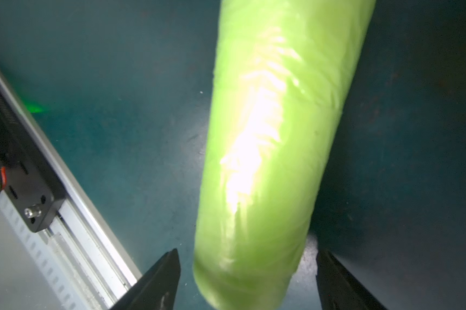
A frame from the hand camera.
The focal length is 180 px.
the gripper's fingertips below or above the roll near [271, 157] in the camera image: below
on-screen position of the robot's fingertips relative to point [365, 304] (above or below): above
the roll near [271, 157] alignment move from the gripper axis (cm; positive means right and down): [1, -6]
